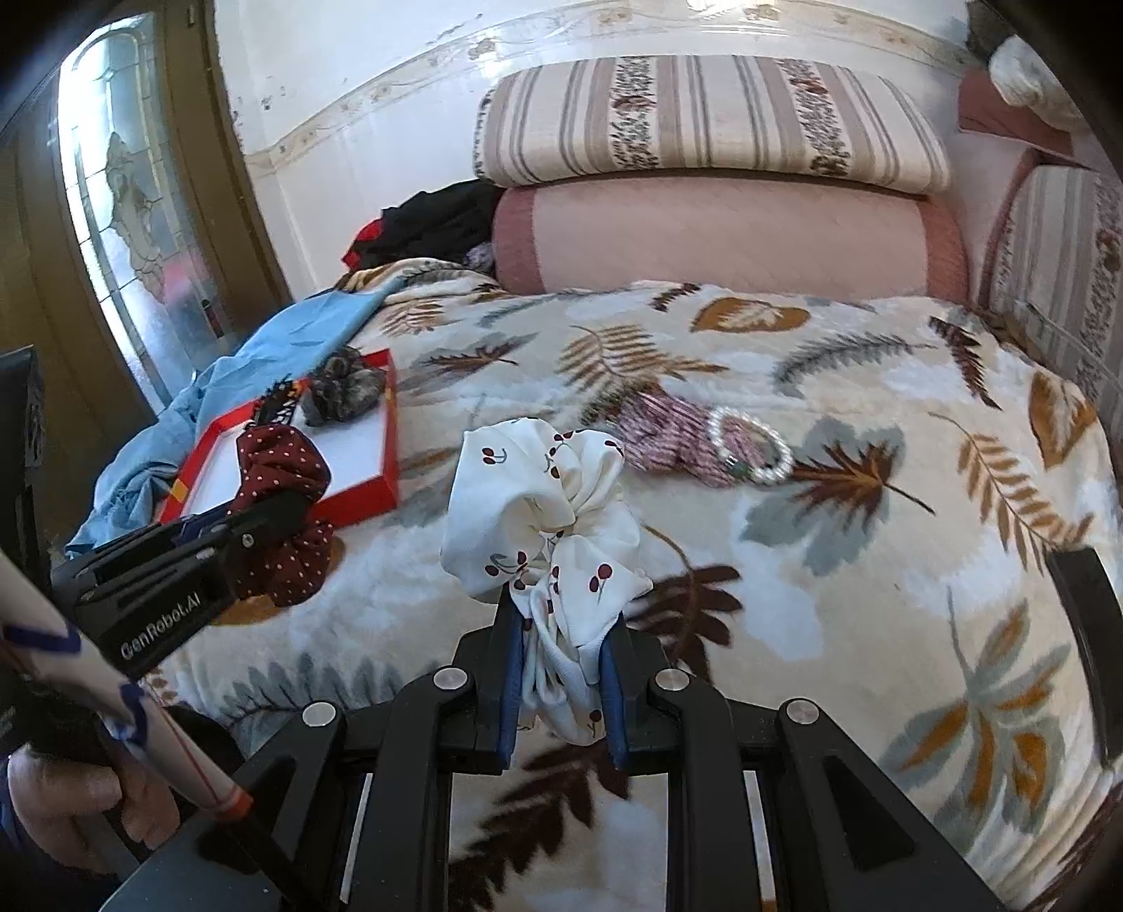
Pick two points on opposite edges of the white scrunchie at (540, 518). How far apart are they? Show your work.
Actual size ~ 5.1 cm
Opposite edges: (441, 557), (634, 597)
Apparent size = sqrt((634 - 441)**2 + (597 - 557)**2) = 197 px
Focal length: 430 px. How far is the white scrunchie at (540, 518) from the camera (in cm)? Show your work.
Distance from the camera = focal length * actual size / apparent size = 430 * 5.1 / 197 = 11.1 cm
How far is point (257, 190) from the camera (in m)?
0.854
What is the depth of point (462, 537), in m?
0.105
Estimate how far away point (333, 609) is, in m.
0.227
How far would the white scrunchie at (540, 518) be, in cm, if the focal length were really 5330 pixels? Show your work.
Distance from the camera = focal length * actual size / apparent size = 5330 * 5.1 / 197 = 138.0 cm
